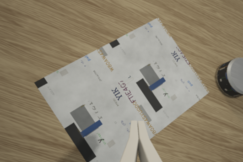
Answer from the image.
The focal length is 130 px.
Query: To get my fingers lined up with the can, which way and how far do I move sideways? (in centimeters) No need to be exact.
Result: Right: 22 cm.
Query: aim check on the sheet of paper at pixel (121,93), tolerance 1 cm
Return a boolean.
Result: False
Query: Moving forward 24 cm along where it's aimed, does the hand stay short of the sheet of paper? Return a boolean.
Result: False
Query: Would the hand remain short of the can following a 25 cm forward move along its axis? Return a boolean.
Result: False
Query: How much do I need to move up or down, in my own frame, to center the gripper on the can? (in centimeters) No need to be exact.
Result: Up: 2 cm.
